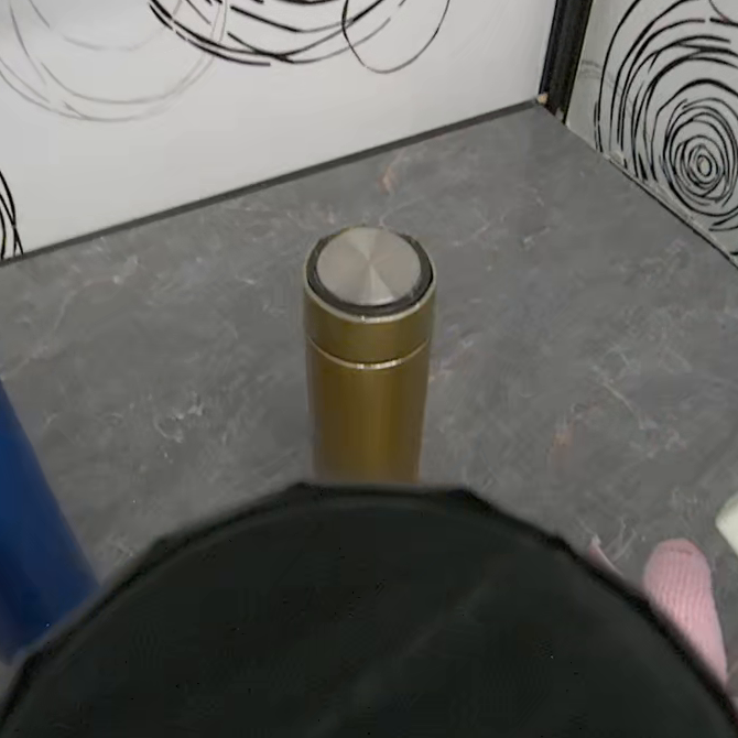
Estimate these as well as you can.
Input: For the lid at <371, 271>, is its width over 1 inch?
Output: Yes.
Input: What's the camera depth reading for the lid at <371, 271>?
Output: The lid at <371, 271> is at a depth of 13.4 inches.
